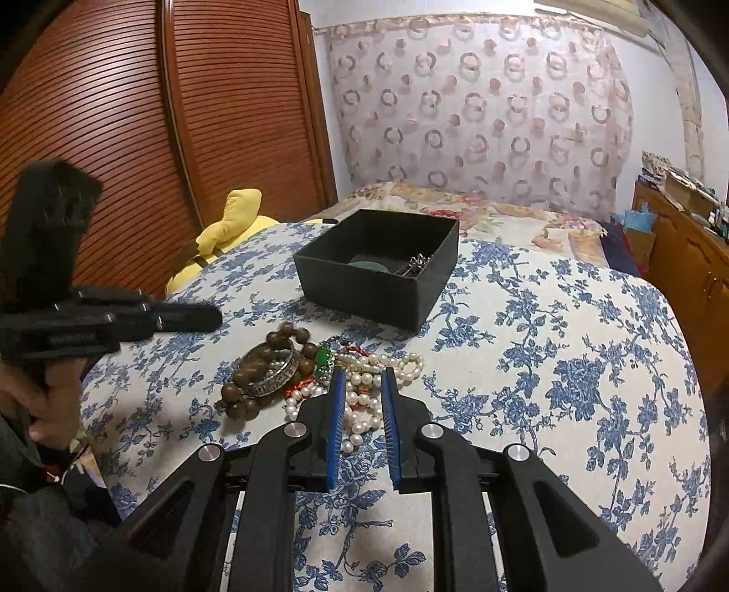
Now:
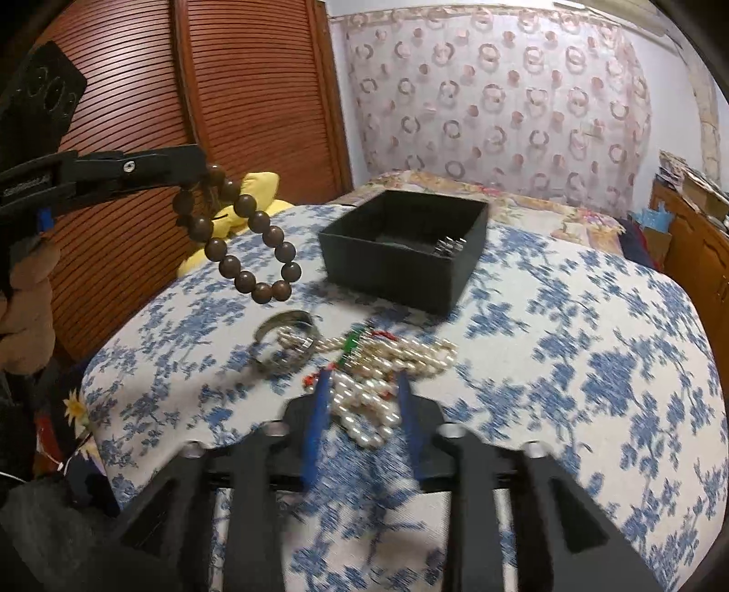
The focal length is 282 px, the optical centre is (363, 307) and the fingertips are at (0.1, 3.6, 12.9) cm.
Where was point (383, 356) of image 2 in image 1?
[354, 370]
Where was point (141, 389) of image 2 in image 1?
[135, 403]
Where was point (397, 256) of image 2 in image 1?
[367, 277]
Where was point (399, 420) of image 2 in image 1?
[368, 427]
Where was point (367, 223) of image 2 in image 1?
[341, 244]
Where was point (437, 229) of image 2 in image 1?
[410, 246]
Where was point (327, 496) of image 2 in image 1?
[306, 497]
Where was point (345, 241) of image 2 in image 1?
[318, 263]
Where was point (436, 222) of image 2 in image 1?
[409, 240]
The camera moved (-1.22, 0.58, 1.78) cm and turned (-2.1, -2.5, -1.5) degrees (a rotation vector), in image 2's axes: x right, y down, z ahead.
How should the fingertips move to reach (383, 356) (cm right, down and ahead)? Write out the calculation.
Match in image 1: (354, 370)
Lens distortion: small
Corrected for the turn = (354, 370) rotated by (2.1, 2.5, 1.5) degrees = (365, 359)
Disparity in x = 365 - 383 = -18 px
Pixels from centre = 365 - 363 = 2 px
Depth = (focal length · move right - pixels from centre · move ahead) / disparity = (282 · (-1.22) - 2 · 1.78) / (-18) = (-344.04 - 3.56) / (-18) = -347.6 / (-18) = 19.3 cm
Right of the camera = (x - centre x) · depth / focal length = (383 - 363) · 19.3 / 282 = 1.4 cm
Down from the camera = (y - centre y) · depth / focal length = (356 - 307) · 19.3 / 282 = 3.4 cm
From the fingertips = (right, down, depth) - fingertips = (1.4, 3.4, 19.3) - (0.1, 3.6, 12.9) = (1.3, -0.2, 6.4) cm
Between the fingers? no
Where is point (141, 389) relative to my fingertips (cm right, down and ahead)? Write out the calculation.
Match in image 1: (135, 403)
Lens distortion: too large to triangulate
Depth by eye ≈ 20.2 cm
Right of the camera ≈ -21.7 cm
Down from the camera ≈ 8.0 cm
From the fingertips = (right, down, depth) - fingertips = (-21.7, 8.0, 20.2) - (0.1, 3.6, 12.9) = (-21.8, 4.4, 7.3) cm
Between the fingers? no
